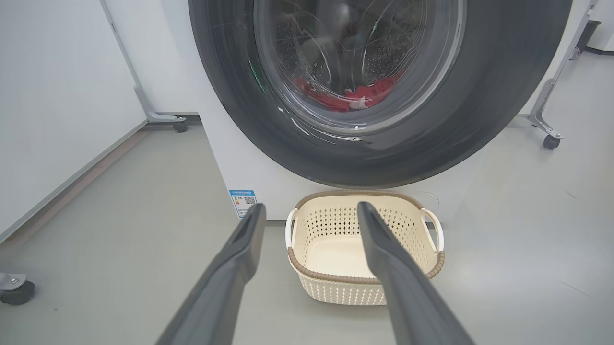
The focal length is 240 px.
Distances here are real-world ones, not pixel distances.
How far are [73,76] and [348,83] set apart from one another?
0.952 metres

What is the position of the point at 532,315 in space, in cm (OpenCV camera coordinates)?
(46.4, 27.3, 46.3)

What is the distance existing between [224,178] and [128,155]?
755 millimetres

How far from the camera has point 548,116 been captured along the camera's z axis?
116.4cm

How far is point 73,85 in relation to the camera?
77.2 centimetres

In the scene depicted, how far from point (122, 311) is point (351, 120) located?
65.6 centimetres

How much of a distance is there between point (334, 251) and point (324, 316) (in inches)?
6.37

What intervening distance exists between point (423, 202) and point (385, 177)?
0.219 meters

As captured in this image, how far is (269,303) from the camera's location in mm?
516

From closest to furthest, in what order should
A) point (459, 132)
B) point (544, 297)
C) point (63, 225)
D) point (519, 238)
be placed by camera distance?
point (459, 132)
point (544, 297)
point (519, 238)
point (63, 225)

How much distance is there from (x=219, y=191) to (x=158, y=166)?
0.354m

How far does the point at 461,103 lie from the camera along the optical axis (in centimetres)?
38.3

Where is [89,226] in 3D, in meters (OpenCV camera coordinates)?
(-0.686, 0.135, 0.713)

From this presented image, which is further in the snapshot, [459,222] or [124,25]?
[124,25]

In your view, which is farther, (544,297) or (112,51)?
(112,51)

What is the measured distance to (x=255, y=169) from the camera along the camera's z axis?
56.5 centimetres

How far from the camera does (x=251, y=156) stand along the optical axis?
541mm

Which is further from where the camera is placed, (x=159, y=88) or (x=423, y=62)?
(x=159, y=88)

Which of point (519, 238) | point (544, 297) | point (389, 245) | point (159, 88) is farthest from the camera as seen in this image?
point (159, 88)

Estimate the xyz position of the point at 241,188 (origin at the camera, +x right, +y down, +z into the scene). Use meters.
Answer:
(-0.171, 0.011, 0.607)

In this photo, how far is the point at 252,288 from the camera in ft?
1.781

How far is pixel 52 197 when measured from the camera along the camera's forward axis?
73.1 centimetres

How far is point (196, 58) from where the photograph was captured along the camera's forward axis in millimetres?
417
